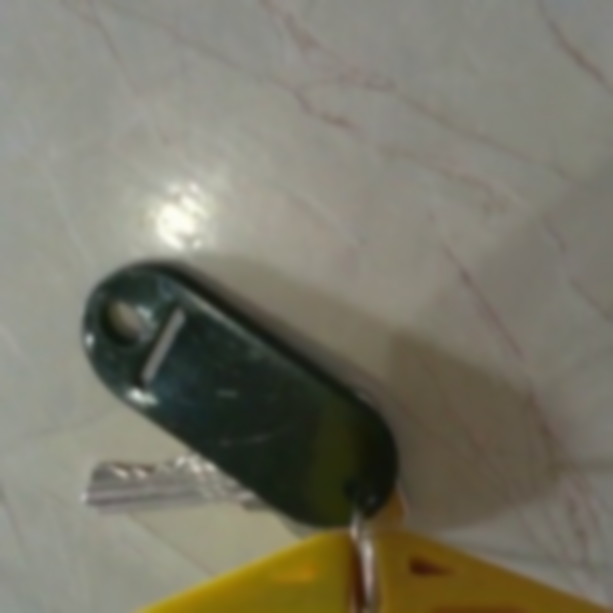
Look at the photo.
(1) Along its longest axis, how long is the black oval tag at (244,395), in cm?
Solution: 4.9 centimetres
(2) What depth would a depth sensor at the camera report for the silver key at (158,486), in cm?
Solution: 11.0 centimetres
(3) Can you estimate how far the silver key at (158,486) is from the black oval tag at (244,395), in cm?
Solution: 2.8 centimetres
